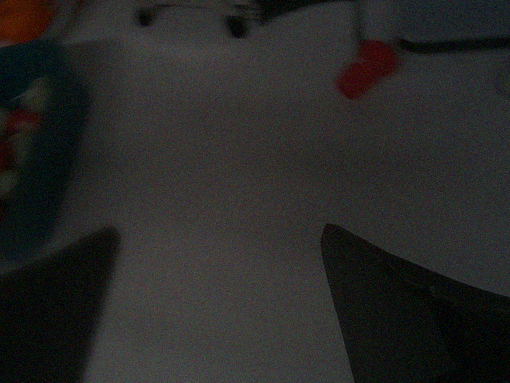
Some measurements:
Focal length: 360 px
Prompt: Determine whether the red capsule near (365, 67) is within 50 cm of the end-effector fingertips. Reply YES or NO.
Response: YES.

